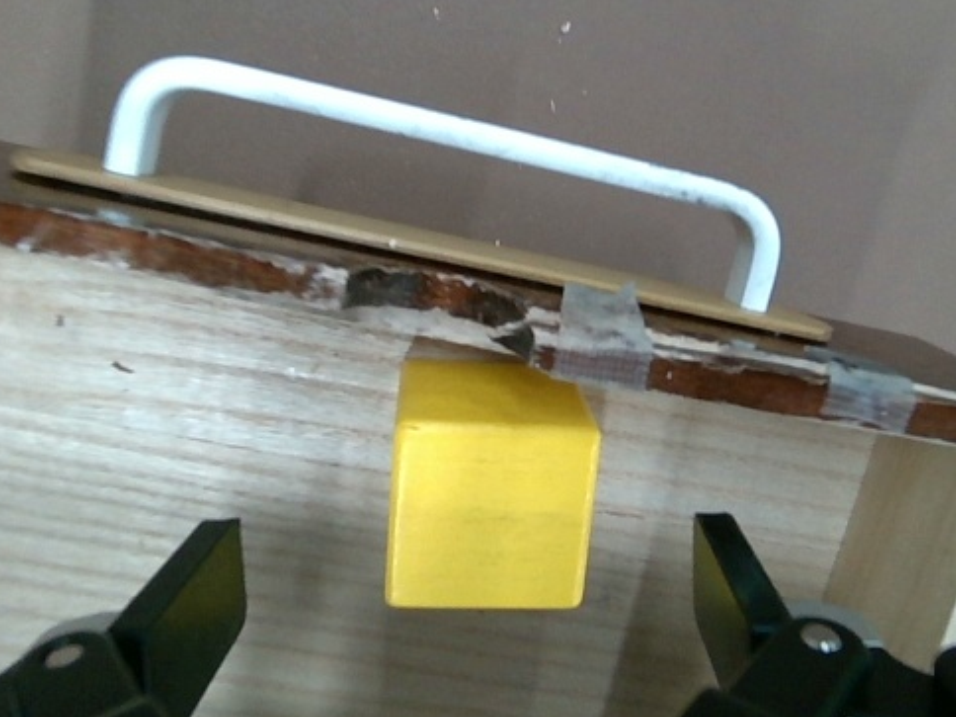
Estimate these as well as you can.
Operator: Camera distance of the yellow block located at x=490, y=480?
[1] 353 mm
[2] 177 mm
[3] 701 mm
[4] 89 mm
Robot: [2] 177 mm
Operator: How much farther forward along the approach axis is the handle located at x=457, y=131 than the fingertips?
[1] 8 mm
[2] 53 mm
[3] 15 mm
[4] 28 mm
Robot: [4] 28 mm
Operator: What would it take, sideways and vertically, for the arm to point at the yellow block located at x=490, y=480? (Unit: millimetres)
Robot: 4 mm to the right / 5 mm up
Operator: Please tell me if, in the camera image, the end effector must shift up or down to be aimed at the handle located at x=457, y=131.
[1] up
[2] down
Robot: [1] up
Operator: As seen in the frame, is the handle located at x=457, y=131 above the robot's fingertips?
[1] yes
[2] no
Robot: [1] yes
